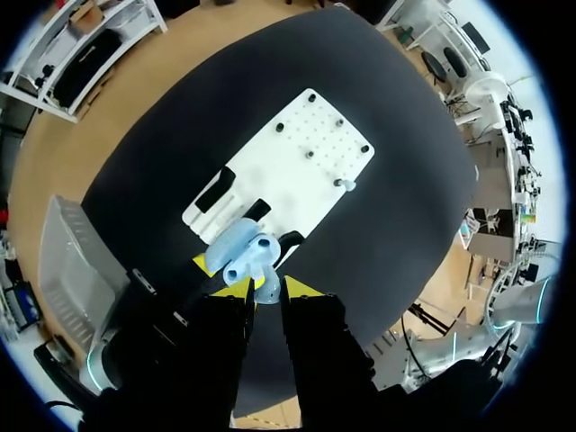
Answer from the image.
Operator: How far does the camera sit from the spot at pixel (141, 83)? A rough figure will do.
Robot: Roughly 0.25 m from the viewpoint.
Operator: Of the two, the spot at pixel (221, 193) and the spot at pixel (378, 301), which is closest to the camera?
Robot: The nearer one is the spot at pixel (221, 193).
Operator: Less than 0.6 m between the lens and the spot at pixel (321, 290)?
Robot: yes
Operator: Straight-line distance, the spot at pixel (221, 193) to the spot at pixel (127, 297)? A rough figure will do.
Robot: Close to 0.29 m.
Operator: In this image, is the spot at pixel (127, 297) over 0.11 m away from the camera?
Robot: yes
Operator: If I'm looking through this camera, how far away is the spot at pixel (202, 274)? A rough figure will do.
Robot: About 0.27 m.
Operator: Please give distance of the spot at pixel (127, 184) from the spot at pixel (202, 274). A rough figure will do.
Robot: That's roughly 0.20 m.
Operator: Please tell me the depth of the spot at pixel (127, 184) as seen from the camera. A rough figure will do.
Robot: Looks like 0.25 m.
